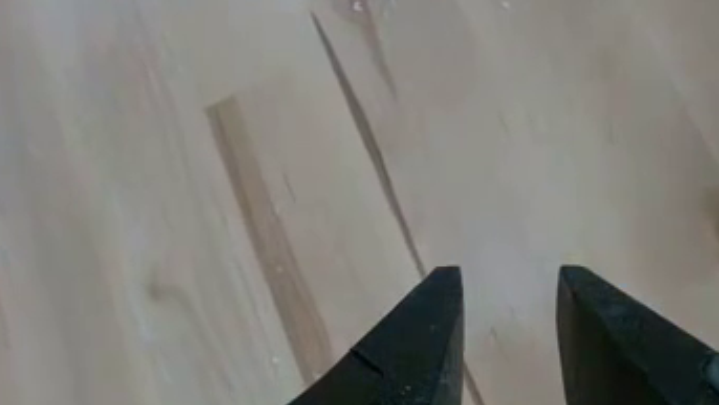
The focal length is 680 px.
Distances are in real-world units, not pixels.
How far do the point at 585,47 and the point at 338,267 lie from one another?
9.6 cm

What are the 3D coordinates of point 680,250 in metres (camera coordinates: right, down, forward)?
(0.085, 0.013, 0.173)

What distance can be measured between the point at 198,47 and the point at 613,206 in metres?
0.14

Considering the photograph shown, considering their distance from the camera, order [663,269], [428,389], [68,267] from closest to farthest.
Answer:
[428,389] < [663,269] < [68,267]

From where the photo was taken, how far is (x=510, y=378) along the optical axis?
7.17 inches

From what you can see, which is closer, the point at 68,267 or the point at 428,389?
the point at 428,389

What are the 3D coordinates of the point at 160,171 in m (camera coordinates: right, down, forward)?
(-0.062, -0.010, 0.228)

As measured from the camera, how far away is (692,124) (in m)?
0.18

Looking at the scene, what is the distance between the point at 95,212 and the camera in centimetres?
23.3

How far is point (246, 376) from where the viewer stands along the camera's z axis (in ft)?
0.68

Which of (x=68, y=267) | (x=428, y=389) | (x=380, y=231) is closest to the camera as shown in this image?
(x=428, y=389)

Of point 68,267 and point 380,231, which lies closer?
point 380,231

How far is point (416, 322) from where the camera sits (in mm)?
85

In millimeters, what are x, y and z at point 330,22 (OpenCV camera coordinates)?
(-8, -57, 217)

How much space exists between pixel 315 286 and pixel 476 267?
0.157ft

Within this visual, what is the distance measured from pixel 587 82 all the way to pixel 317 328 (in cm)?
10.5

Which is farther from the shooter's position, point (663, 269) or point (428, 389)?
point (663, 269)

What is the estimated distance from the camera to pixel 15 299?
0.24 meters

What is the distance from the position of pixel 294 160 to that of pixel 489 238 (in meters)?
0.07

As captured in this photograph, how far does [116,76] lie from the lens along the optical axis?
0.785 ft

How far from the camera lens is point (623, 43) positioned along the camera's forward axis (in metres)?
0.19

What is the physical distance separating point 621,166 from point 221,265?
0.399 feet

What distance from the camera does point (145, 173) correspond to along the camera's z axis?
0.753 ft
